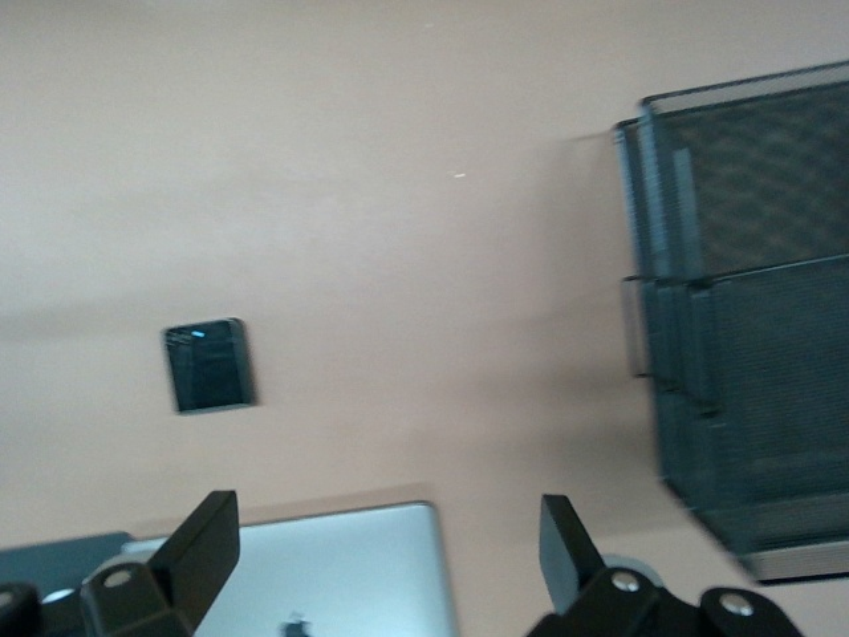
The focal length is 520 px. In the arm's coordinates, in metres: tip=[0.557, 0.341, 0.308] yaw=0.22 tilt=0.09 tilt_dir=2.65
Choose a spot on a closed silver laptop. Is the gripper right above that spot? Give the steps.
Closed silver laptop: at (320, 572)
Where the gripper would land: (437, 366)
Error right in the picture: about -0.116 m
Error up in the picture: about -0.199 m
Picture right, in the arm's axes = (cos(yaw), sin(yaw)) = (cos(0.22), sin(0.22)) = (0.976, 0.218)
Picture up, in the arm's axes = (-sin(yaw), cos(yaw)) = (-0.218, 0.976)
Move = error right * picture right + error up * picture up = -0.116 * (0.976, 0.218) + (-0.199) * (-0.218, 0.976) = (-0.070, -0.220) m
Goal = tip + move = (0.557, 0.341) + (-0.070, -0.220) = (0.487, 0.121) m
Distance to move = sqrt((-0.070)^2 + (-0.220)^2) = 0.231 m
Lined up (within 0.02 m)? 0.231 >= 0.02, so no
